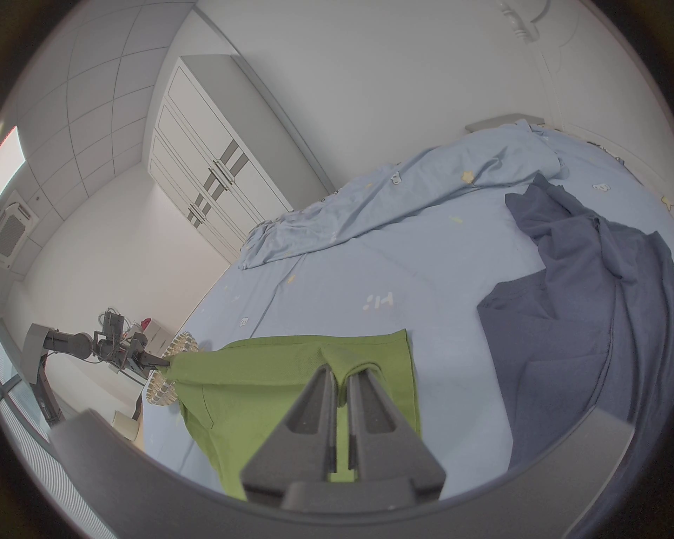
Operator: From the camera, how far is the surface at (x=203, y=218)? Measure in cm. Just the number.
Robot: 170.7
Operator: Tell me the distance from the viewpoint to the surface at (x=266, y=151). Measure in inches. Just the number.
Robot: 43.0
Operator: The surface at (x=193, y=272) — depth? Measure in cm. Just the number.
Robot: 272.6
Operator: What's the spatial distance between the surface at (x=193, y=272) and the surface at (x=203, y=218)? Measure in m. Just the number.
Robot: 1.592
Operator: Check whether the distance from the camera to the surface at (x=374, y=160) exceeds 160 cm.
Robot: No.
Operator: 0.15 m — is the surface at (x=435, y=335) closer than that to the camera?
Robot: No.
